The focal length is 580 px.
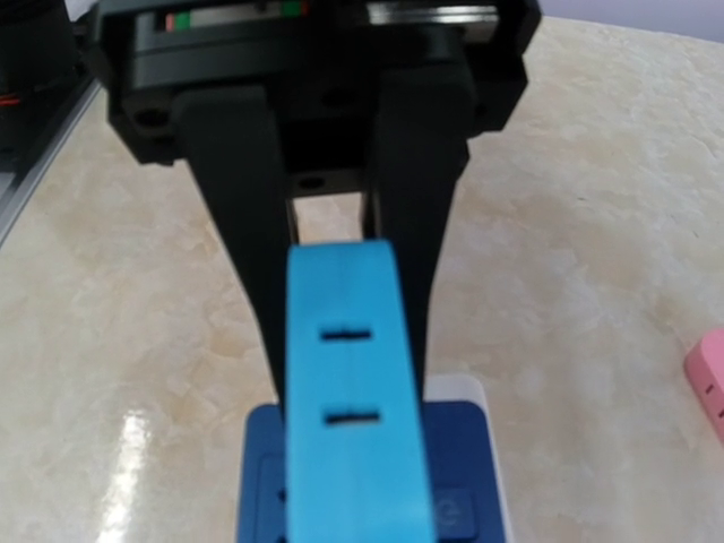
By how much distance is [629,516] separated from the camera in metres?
0.205

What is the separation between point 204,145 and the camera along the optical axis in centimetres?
10.6

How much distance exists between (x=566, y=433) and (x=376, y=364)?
0.605ft

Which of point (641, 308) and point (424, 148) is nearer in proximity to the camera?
point (424, 148)

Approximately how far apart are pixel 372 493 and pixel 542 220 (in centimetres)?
27.8

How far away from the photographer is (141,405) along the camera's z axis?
0.759 feet

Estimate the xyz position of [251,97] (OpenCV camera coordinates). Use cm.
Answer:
(-2.0, -3.3, 10.6)

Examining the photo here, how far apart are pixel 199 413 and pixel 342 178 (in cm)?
12.8

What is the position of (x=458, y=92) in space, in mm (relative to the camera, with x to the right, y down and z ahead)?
(20, -35, 109)

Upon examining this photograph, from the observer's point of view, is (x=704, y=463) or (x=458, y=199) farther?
(x=458, y=199)

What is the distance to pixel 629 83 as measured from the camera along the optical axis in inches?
16.89

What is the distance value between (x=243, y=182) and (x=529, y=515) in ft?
0.564

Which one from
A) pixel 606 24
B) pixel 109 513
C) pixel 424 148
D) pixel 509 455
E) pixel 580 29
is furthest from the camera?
pixel 606 24

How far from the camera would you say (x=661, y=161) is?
0.360m

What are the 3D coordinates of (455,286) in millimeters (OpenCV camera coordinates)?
(48, 7, 280)

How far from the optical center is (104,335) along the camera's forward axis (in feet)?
0.833

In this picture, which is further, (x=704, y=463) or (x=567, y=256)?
(x=567, y=256)

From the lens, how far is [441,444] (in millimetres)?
129

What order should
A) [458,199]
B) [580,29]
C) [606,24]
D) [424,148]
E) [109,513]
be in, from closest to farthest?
1. [424,148]
2. [109,513]
3. [458,199]
4. [580,29]
5. [606,24]

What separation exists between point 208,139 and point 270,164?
0.042 ft

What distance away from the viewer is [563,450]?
0.736 feet

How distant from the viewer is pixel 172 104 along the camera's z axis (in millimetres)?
110

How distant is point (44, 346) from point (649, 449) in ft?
0.899
